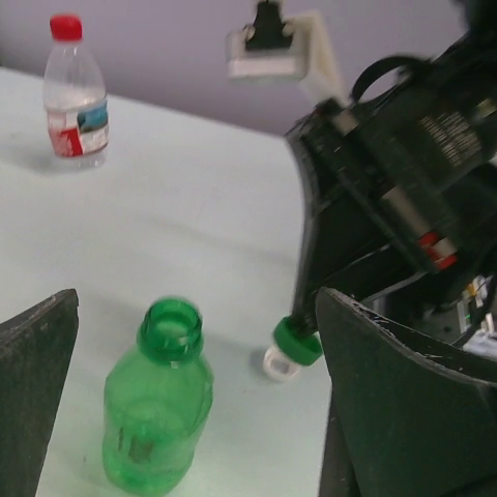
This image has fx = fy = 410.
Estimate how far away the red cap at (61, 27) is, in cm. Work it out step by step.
Actual span ≈ 3.2 cm
Edges: (50, 27), (82, 27)
Apparent span = 82 - 50 = 32 px
Distance = focal length × actual span / apparent span = 410 × 3.2 / 32 = 41.0 cm
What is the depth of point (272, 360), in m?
0.351
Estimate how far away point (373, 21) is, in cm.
53.9
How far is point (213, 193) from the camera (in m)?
0.510
